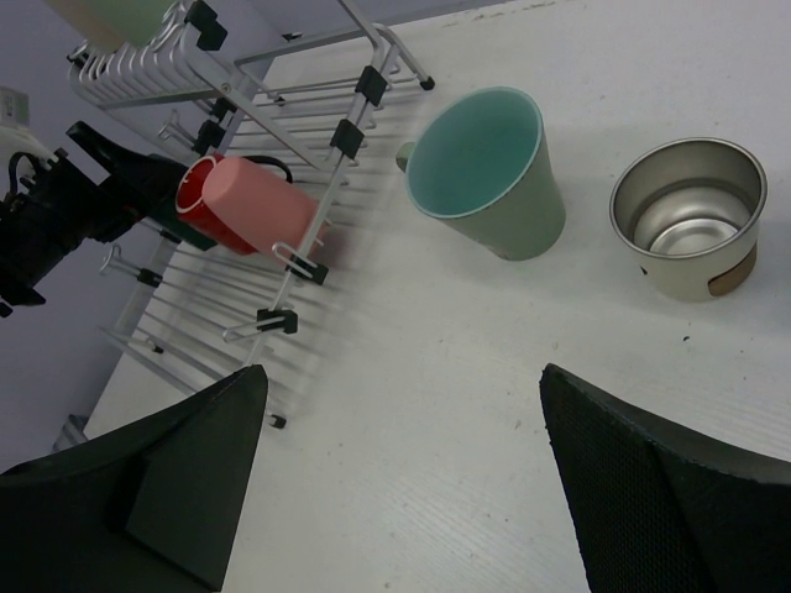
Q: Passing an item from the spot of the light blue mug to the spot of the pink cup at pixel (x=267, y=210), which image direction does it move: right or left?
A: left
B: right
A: A: left
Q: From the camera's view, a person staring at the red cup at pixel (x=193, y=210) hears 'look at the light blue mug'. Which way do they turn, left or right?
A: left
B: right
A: B: right
